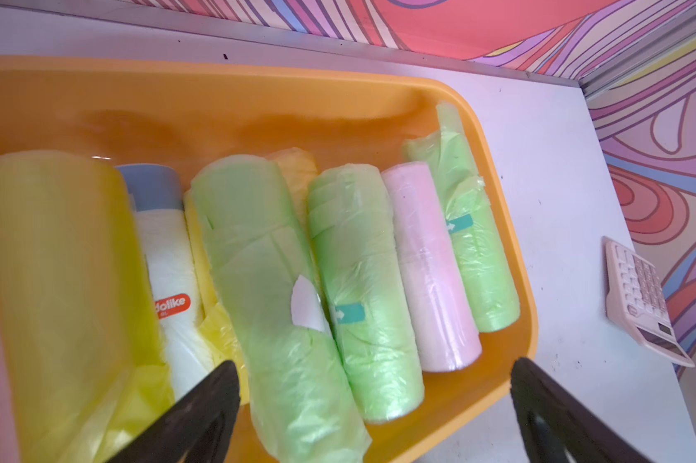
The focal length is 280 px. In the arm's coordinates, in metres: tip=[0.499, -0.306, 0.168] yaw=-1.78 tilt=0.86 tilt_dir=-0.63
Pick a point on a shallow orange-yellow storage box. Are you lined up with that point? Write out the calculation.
Shallow orange-yellow storage box: at (176, 115)
Going straight down, the gripper lands at: (329, 356)
Gap right in the image ≈ -0.096 m
Gap up in the image ≈ 0.138 m
Image right, in the arm's axes = (cos(yaw), sin(yaw)) = (cos(-1.78), sin(-1.78)) = (-0.208, -0.978)
Image up, in the arm's axes = (-sin(yaw), cos(yaw)) = (0.978, -0.208)
Move = gap right · image right + gap up · image up = -0.096 · (-0.208, -0.978) + 0.138 · (0.978, -0.208) = (0.155, 0.065) m
New position = tip + move = (0.499, -0.306) + (0.155, 0.065) = (0.654, -0.241) m
Distance to move = √(0.155² + 0.065²) = 0.168 m
Lined up (within 0.02 m)? 0.168 ≥ 0.02, so no
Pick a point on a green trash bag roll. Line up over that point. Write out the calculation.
Green trash bag roll: at (303, 409)
Going straight down, the gripper lands at: (329, 356)
Gap right in the image ≈ -0.011 m
Gap up in the image ≈ -0.020 m
Image right, in the arm's axes = (cos(yaw), sin(yaw)) = (cos(-1.78), sin(-1.78)) = (-0.208, -0.978)
Image up, in the arm's axes = (-sin(yaw), cos(yaw)) = (0.978, -0.208)
Move = gap right · image right + gap up · image up = -0.011 · (-0.208, -0.978) + (-0.020) · (0.978, -0.208) = (-0.017, 0.015) m
New position = tip + move = (0.499, -0.306) + (-0.017, 0.015) = (0.482, -0.291) m
Distance to move = √((-0.017)² + 0.015²) = 0.023 m
Already lined up (within 0.02 m)? 0.023 ≥ 0.02, so no
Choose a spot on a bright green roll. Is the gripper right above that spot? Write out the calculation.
Bright green roll: at (444, 149)
Going straight down, the gripper lands at: (329, 356)
Gap right in the image ≈ 0.086 m
Gap up in the image ≈ 0.131 m
Image right, in the arm's axes = (cos(yaw), sin(yaw)) = (cos(-1.78), sin(-1.78)) = (-0.208, -0.978)
Image up, in the arm's axes = (-sin(yaw), cos(yaw)) = (0.978, -0.208)
Move = gap right · image right + gap up · image up = 0.086 · (-0.208, -0.978) + 0.131 · (0.978, -0.208) = (0.110, -0.111) m
New position = tip + move = (0.499, -0.306) + (0.110, -0.111) = (0.609, -0.417) m
Distance to move = √(0.110² + (-0.111)²) = 0.156 m
Lined up (within 0.02 m)? 0.156 ≥ 0.02, so no
